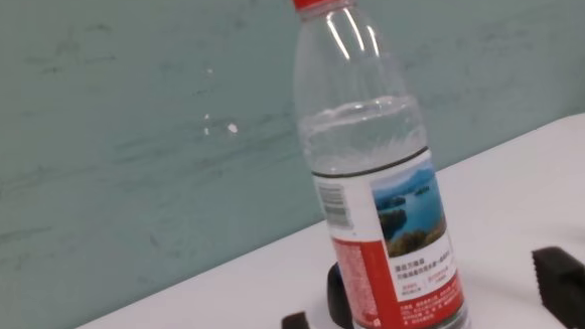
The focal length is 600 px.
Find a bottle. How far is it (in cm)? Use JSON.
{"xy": [381, 188], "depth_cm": 29.2}
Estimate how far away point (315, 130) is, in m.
0.30
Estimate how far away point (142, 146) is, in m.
0.55
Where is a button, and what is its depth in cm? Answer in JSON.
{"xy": [336, 294], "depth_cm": 40.8}
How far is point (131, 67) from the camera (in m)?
0.53
